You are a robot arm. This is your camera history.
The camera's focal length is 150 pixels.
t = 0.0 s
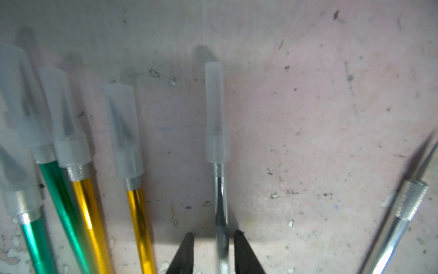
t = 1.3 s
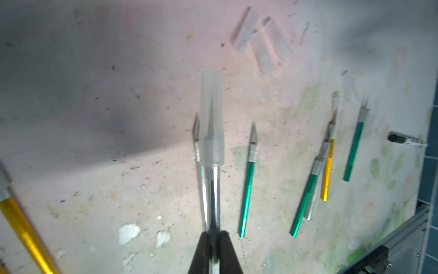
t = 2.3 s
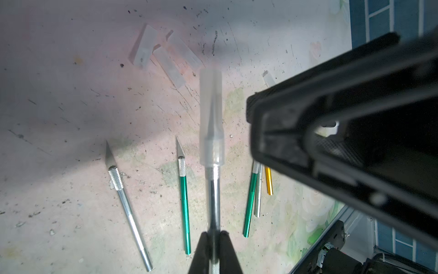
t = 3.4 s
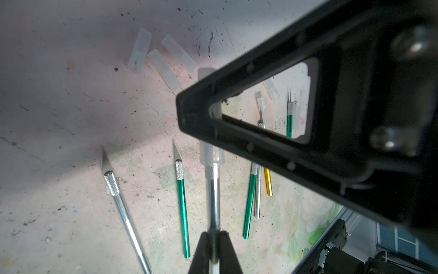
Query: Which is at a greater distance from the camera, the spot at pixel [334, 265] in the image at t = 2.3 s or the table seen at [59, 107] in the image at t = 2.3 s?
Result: the spot at pixel [334, 265] in the image at t = 2.3 s
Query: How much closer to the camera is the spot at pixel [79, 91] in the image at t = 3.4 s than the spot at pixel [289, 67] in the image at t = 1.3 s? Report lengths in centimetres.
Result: 5.2 cm
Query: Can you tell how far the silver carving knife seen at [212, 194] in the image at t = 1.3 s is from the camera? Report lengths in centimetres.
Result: 8.3 cm
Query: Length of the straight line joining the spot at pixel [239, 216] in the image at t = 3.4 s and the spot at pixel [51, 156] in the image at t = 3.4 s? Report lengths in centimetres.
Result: 22.0 cm
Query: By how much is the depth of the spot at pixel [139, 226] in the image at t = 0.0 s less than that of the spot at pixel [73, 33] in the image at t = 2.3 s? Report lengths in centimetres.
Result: 4.1 cm
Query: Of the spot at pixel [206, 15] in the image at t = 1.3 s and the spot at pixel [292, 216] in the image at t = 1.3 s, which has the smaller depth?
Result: the spot at pixel [206, 15] in the image at t = 1.3 s
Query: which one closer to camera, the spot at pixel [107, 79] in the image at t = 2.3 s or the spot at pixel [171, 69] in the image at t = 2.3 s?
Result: the spot at pixel [107, 79] in the image at t = 2.3 s
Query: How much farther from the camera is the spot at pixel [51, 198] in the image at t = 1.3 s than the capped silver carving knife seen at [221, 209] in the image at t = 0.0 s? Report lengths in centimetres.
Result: 3.6 cm
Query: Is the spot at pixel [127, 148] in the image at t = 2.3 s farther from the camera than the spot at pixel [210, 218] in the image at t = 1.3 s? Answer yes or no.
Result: yes
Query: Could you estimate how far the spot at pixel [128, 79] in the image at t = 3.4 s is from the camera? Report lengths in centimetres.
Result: 14.8 cm
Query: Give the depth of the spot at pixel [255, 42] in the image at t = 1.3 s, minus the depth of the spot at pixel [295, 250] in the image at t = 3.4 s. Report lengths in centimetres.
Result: -14.8 cm
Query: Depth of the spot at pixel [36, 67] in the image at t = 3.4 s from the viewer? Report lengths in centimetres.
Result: 11.8 cm
